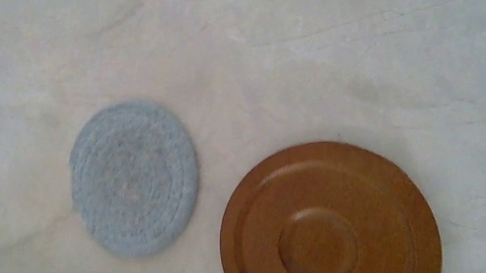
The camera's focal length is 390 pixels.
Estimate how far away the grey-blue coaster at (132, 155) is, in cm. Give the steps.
Physical size ~ 10.4 cm
Opposite edges: (130, 102), (139, 255)
Size in pixels = sqrt((139 - 130)**2 + (255 - 102)**2) = 153 px
Depth = focal length * physical size / size in pixels = 390 * 10.4 / 153 = 26.5 cm
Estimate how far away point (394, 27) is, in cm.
19.4
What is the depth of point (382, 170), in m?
0.185
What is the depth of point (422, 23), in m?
0.188
